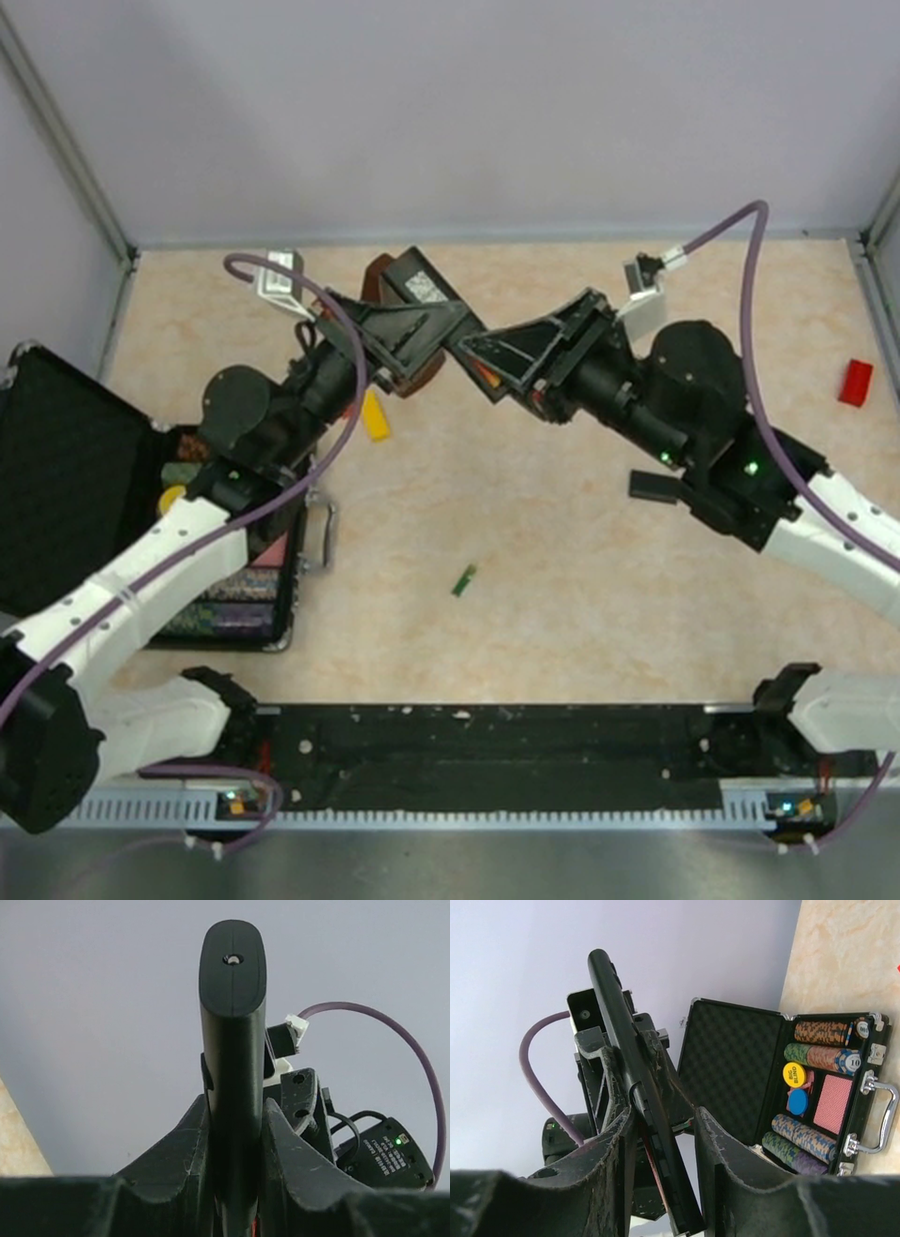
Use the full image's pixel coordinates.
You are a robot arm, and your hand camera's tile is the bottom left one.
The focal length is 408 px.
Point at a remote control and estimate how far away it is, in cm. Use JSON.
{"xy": [232, 1045], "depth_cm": 8.4}
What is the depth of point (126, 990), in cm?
78.9
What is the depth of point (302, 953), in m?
0.783
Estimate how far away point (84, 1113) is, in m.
0.803
